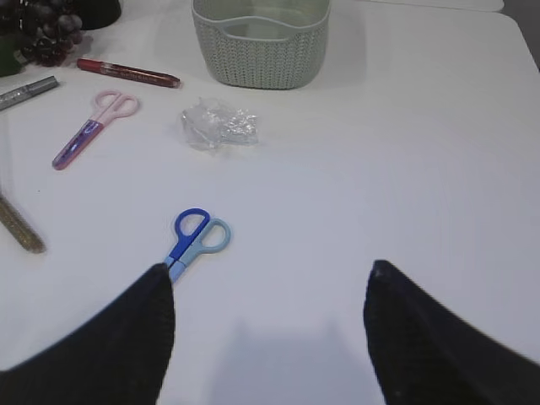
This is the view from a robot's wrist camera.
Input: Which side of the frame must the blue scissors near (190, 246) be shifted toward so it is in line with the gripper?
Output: right
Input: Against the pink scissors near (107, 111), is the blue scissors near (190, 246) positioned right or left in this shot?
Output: right
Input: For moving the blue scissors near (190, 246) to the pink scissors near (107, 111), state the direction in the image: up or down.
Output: up
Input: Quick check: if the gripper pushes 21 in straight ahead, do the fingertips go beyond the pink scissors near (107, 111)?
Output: yes
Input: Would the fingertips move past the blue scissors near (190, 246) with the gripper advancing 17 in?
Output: yes
